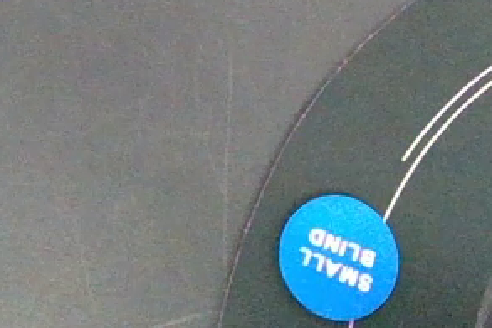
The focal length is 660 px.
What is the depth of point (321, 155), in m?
0.278
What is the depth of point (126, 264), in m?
0.260
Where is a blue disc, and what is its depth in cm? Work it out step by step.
Position in the image: (336, 243)
Edge pixels: (339, 195), (339, 320)
Size in pixels = 320 - 195 = 125 px
Physical size ≈ 4.8 cm
Distance from the camera = focal length × physical size / size in pixels = 660 × 4.8 / 125 = 25.3 cm
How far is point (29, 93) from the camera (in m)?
0.280
